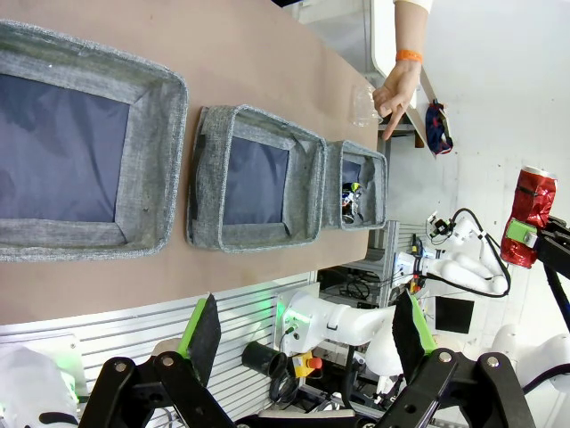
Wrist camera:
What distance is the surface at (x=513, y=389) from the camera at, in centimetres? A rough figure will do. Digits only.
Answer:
8
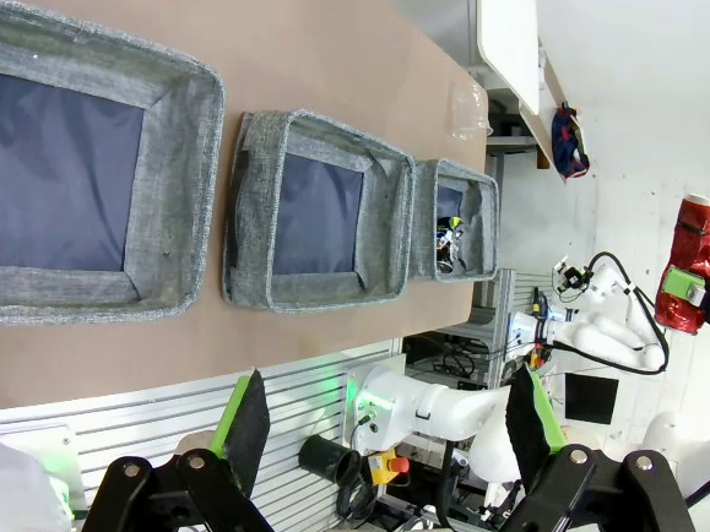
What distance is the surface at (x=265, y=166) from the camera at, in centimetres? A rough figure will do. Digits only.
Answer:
45
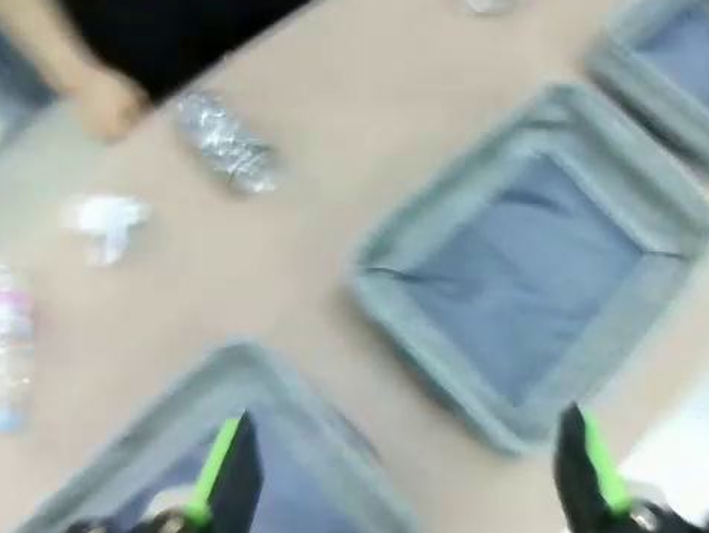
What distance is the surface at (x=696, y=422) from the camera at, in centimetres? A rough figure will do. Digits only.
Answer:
123
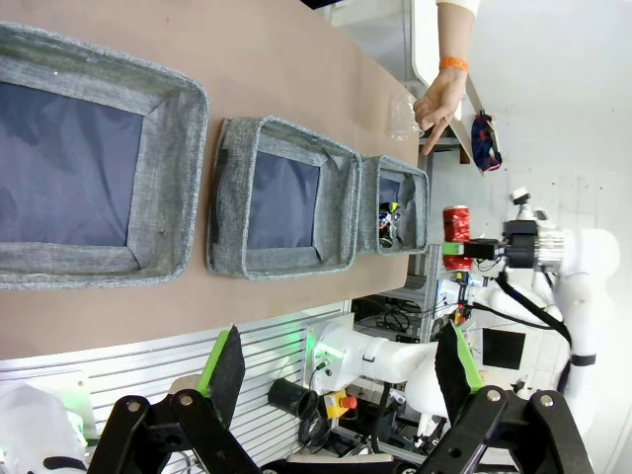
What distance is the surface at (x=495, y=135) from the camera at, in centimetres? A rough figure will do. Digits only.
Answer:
250
